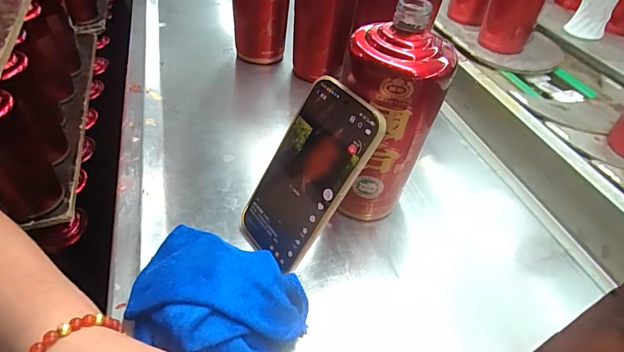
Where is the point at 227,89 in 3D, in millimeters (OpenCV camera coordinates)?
(-115, -119, 521)

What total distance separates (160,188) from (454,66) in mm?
294

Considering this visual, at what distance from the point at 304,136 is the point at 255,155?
0.442 feet

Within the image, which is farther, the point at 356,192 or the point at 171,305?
the point at 356,192

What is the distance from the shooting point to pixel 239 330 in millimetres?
257

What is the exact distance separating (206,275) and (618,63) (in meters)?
0.629

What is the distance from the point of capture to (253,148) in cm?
44.4

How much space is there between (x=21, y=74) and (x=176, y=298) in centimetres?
44.5

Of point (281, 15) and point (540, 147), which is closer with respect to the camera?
point (540, 147)

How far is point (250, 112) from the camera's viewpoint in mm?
490

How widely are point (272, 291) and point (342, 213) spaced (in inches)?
4.80

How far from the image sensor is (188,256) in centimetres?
30.3

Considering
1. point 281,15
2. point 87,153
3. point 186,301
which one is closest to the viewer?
point 186,301

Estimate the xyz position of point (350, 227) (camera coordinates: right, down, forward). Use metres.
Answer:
(0.038, 0.051, 0.379)

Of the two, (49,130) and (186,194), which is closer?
(186,194)

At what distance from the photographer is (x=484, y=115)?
0.528 m

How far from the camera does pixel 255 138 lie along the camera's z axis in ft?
1.504

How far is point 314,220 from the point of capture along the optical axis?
306 mm

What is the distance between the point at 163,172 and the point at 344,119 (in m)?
0.219

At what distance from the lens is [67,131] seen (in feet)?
2.212

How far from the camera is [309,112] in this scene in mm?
313

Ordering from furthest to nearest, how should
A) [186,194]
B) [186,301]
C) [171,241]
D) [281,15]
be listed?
[281,15], [186,194], [171,241], [186,301]

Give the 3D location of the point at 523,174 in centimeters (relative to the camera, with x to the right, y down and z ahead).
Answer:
(26.3, -0.2, 47.2)
